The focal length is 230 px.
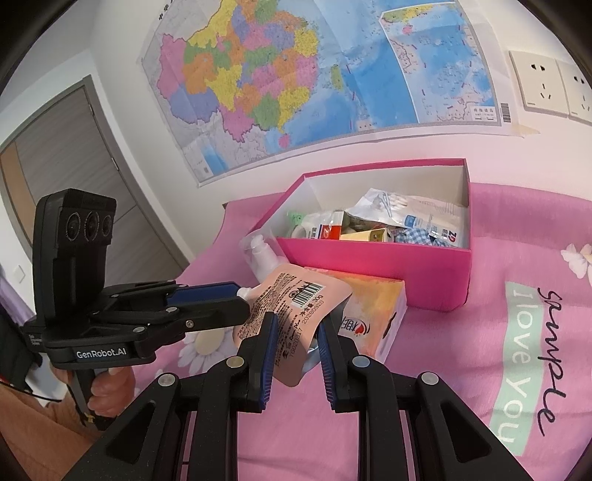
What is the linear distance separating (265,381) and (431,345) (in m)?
0.182

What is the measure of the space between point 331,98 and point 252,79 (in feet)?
0.590

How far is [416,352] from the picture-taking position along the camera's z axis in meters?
0.184

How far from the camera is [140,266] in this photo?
1.218 meters

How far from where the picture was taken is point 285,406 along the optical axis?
0.643 ft

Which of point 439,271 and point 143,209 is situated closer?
point 439,271

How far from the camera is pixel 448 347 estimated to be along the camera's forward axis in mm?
170

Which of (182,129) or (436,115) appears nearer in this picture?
(436,115)

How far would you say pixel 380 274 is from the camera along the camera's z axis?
21.3 centimetres

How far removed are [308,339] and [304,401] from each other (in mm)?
130

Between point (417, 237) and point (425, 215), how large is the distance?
0.047 m

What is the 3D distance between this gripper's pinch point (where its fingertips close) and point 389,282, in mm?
115

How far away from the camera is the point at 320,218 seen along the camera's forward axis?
289 mm

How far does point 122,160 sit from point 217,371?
160.5 cm

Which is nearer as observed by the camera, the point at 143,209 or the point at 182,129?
the point at 182,129

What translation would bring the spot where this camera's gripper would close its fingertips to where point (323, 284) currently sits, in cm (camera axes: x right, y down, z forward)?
(1.4, -2.2, 0.4)

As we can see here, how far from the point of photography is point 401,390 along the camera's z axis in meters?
0.064

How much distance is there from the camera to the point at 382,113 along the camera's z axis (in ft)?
0.913

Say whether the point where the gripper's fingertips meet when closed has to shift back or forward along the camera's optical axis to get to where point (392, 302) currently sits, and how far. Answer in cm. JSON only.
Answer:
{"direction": "forward", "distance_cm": 5.8}

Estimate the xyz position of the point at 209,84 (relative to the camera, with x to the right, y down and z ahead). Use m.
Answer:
(-0.220, -0.437, 0.410)

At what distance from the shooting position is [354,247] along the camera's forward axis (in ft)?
0.679

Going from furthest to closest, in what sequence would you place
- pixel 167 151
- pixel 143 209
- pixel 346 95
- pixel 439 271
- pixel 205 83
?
pixel 143 209 > pixel 167 151 > pixel 205 83 > pixel 346 95 > pixel 439 271

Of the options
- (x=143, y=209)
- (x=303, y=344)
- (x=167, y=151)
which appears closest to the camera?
(x=303, y=344)

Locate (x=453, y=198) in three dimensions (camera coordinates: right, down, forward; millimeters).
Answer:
(222, -88, 261)

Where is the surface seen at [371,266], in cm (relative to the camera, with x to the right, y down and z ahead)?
(7.1, 0.6, 21.2)

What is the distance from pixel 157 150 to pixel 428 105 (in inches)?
41.65

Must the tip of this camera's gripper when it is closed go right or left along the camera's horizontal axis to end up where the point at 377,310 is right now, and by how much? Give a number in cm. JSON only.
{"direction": "right", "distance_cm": 6.7}
